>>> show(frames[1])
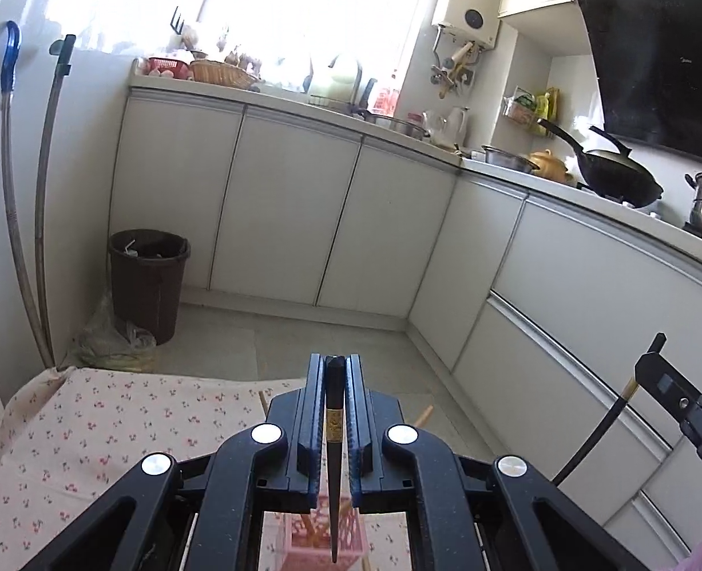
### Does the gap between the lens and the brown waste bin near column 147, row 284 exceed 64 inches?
No.

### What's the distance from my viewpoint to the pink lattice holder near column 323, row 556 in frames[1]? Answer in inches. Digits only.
9.9

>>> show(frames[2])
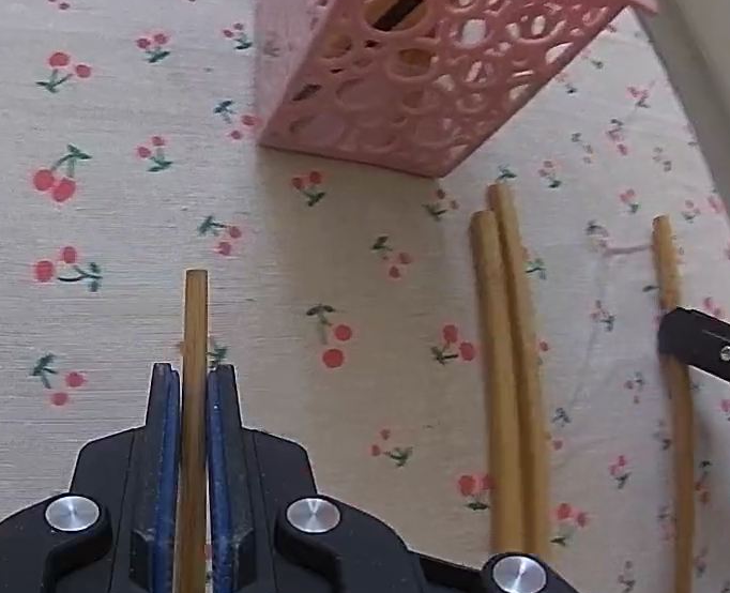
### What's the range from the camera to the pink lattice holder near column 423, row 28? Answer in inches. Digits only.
5.9

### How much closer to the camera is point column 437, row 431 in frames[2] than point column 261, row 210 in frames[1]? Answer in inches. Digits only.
36.9

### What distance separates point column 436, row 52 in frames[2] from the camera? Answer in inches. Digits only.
6.3

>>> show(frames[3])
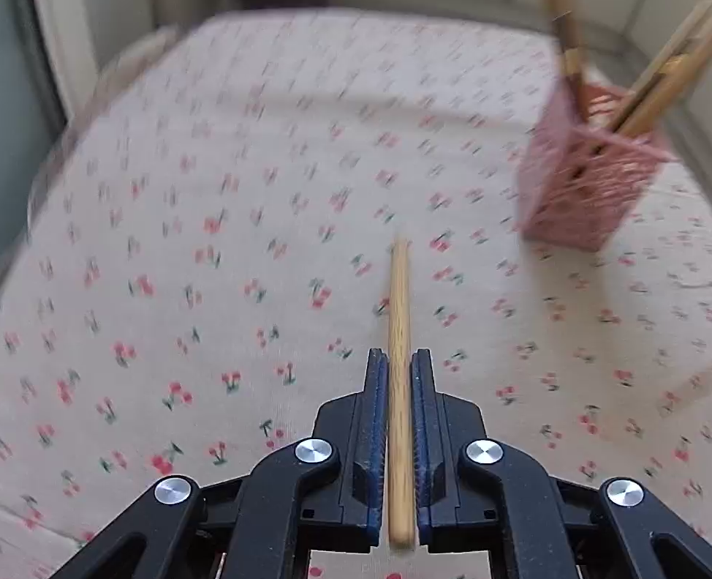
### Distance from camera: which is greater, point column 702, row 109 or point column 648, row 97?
point column 702, row 109

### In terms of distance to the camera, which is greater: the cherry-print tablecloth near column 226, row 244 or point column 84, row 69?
point column 84, row 69

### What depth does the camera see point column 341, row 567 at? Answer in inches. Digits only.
7.4

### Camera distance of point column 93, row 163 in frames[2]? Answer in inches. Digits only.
6.8

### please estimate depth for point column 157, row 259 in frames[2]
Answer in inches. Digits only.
6.8

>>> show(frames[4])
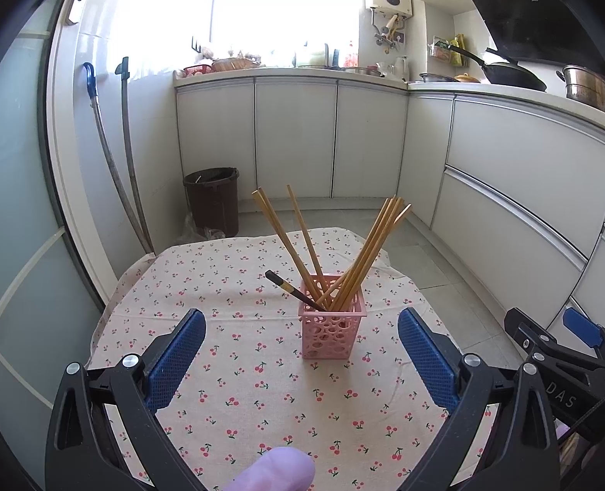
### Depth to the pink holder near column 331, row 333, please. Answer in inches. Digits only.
10.9

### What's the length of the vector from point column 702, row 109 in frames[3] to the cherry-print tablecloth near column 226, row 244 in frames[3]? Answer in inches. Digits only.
43.7

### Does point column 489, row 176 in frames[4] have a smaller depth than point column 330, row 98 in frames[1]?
Yes.

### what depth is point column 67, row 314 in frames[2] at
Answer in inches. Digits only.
6.2

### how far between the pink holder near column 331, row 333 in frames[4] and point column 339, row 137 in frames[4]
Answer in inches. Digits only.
42.9

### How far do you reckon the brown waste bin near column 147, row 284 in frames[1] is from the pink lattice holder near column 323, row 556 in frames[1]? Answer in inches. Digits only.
32.8

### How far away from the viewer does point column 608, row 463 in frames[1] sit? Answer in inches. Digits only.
21.6

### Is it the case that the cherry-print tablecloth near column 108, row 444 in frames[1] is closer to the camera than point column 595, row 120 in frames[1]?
Yes.

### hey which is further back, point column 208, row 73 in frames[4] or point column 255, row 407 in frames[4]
point column 208, row 73 in frames[4]

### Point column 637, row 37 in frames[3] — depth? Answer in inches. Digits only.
39.6

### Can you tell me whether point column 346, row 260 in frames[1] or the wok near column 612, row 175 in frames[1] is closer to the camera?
wok near column 612, row 175 in frames[1]

